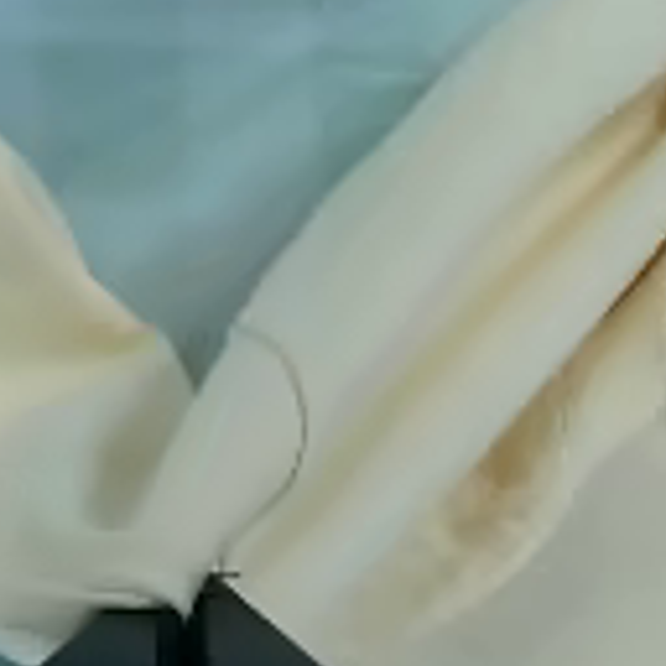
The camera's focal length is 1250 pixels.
The distance between the lens and point (x=278, y=200) is thirty-four centimetres.
The actual distance between point (x=2, y=101) and point (x=330, y=85) is close to nine centimetres.
Point (x=377, y=65) has a depth from the camera of thirty-six centimetres.
The estimated depth of point (x=44, y=169) from the camera is thirty-one centimetres.
The estimated depth of point (x=330, y=85) from the camera is thirty-five centimetres.
